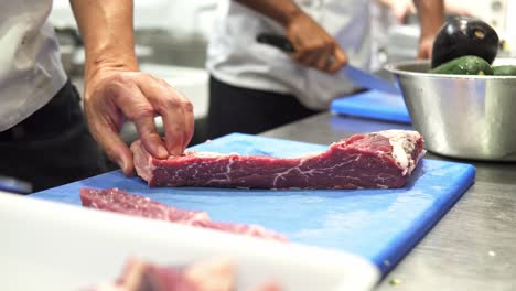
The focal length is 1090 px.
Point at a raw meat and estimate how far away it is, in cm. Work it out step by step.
Location: (294, 172)
Endpoints: (138, 174), (422, 154)
Size in pixels = sqrt((422 - 138)^2 + (174 - 154)^2) = 285 px
Physical size: about 32.2 cm
Depth = focal length * physical size / size in pixels = 1090 * 32.2 / 285 = 123.2 cm
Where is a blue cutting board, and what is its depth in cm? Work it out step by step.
Location: (312, 209)
Endpoints: (38, 193), (451, 206)
Size in pixels = sqrt((451 - 38)^2 + (206 - 193)^2) = 413 px
Physical size: about 44.2 cm
Depth = focal length * physical size / size in pixels = 1090 * 44.2 / 413 = 116.7 cm
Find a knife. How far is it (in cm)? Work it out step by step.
Location: (345, 71)
Endpoints: (258, 34), (399, 93)
Size in pixels = sqrt((399 - 258)^2 + (93 - 34)^2) = 153 px
Physical size: about 25.4 cm
Depth = focal length * physical size / size in pixels = 1090 * 25.4 / 153 = 181.0 cm
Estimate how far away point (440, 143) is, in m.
1.381
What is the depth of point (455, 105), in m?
1.331
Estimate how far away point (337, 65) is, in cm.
184.0
